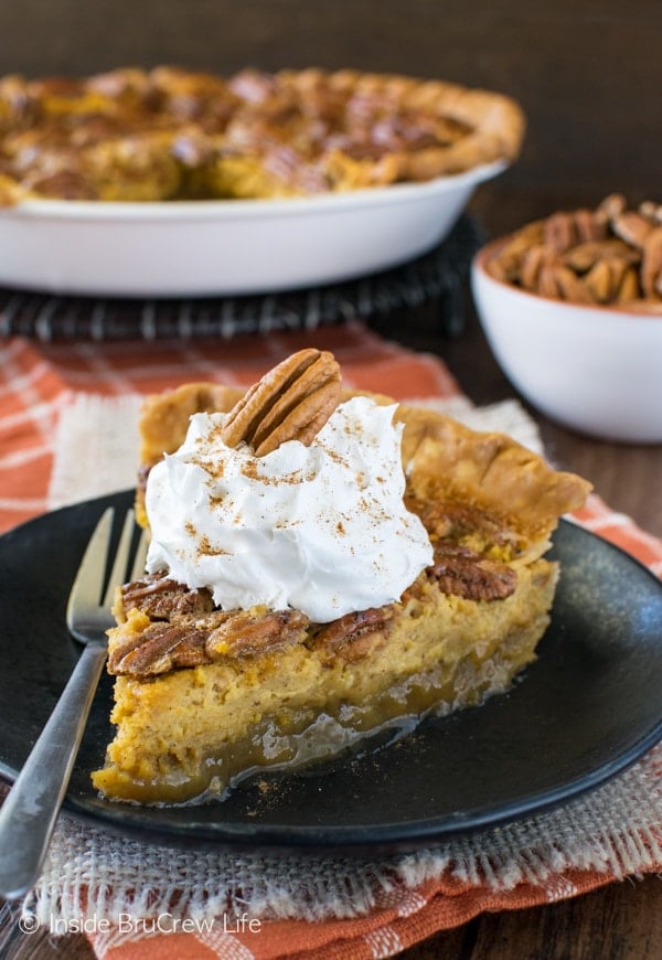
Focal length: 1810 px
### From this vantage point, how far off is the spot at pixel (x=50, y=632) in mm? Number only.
394

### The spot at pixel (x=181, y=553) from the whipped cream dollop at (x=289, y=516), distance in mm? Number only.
23

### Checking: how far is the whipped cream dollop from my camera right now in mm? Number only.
365

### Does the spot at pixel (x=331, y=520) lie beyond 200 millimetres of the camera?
yes

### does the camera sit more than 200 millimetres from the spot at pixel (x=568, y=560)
yes

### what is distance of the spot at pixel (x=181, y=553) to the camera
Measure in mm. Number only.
367

